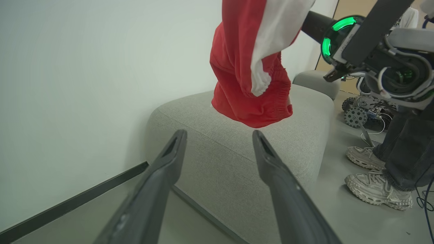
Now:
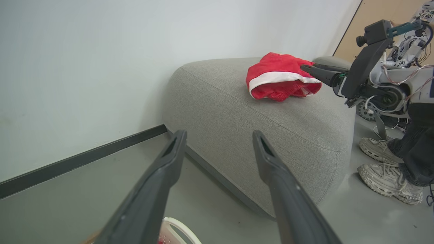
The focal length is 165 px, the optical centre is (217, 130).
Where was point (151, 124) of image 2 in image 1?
[135, 162]
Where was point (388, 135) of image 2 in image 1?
[376, 140]
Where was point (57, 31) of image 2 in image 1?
[40, 97]
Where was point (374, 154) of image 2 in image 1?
[362, 162]
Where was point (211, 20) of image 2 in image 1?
[182, 62]
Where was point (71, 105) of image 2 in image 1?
[57, 156]
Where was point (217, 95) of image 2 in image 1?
[187, 133]
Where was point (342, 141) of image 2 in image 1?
[302, 164]
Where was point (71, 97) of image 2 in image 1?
[56, 149]
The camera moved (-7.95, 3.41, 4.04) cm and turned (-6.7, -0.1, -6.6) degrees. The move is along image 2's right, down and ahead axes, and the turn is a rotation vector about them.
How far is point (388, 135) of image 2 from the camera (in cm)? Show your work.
In image 1: (376, 140)
Lens distortion: too large to triangulate
Depth by eye ≈ 118.0 cm
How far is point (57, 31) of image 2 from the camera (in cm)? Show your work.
In image 1: (40, 97)
Lens distortion: too large to triangulate
Depth by eye ≈ 30.8 cm
